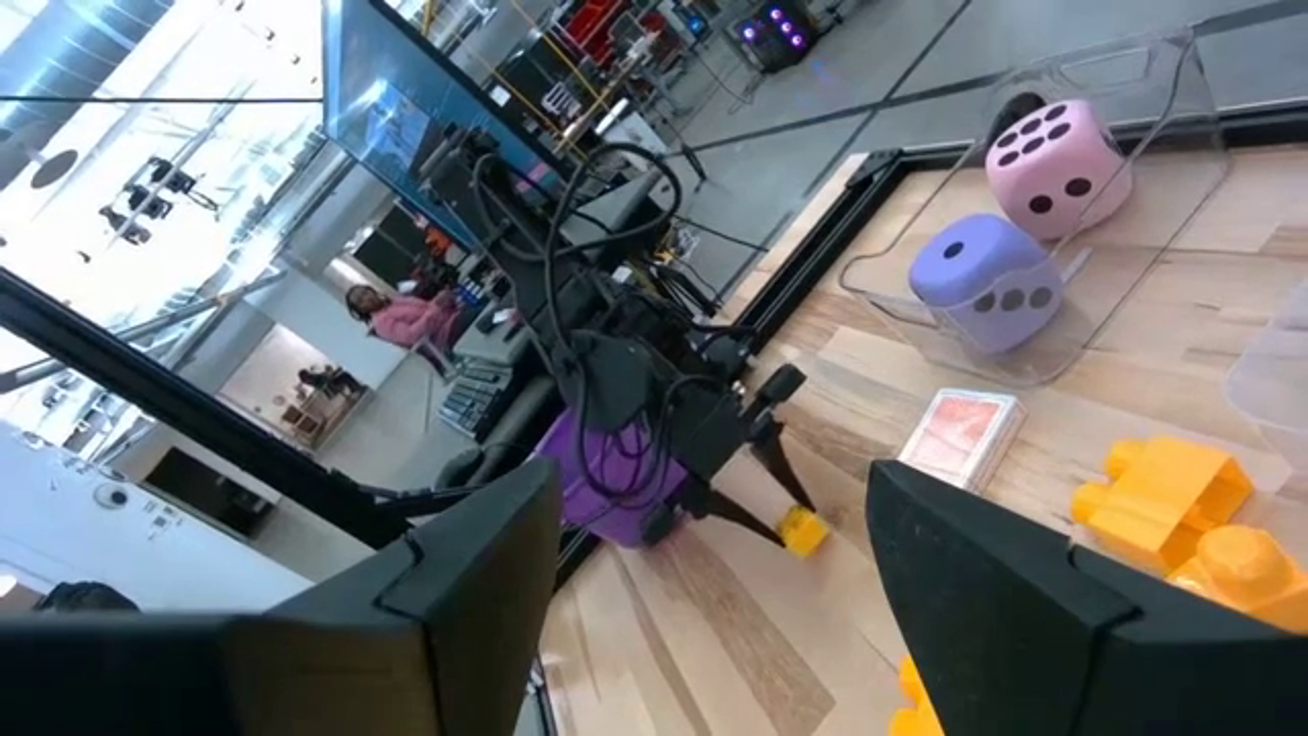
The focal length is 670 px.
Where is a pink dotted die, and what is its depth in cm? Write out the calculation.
Pixel: (1055, 160)
Edges: (1024, 120), (1087, 225)
Size in pixels = sqrt((1087 - 1024)**2 + (225 - 120)**2) = 122 px
Real size ~ 10.0 cm
Distance from the camera = focal length * real size / size in pixels = 670 * 10.0 / 122 = 54.9 cm
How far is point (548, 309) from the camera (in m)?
0.52
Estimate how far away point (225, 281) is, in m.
4.91
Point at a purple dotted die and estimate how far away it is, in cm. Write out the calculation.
Pixel: (984, 274)
Edges: (937, 235), (1043, 325)
Size in pixels = sqrt((1043 - 937)**2 + (325 - 235)**2) = 139 px
Real size ~ 10.4 cm
Distance from the camera = focal length * real size / size in pixels = 670 * 10.4 / 139 = 50.1 cm
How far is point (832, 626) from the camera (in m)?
0.48
